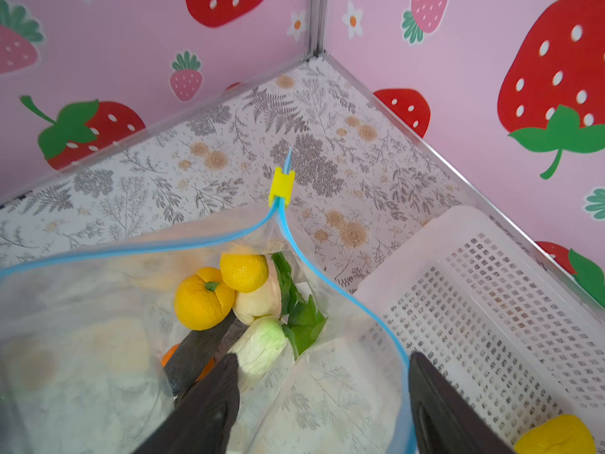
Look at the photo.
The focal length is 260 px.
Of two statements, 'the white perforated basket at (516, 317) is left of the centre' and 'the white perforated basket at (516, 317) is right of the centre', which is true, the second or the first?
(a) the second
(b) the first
(a) the second
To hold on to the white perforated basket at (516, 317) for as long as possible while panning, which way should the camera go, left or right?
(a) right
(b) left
(a) right
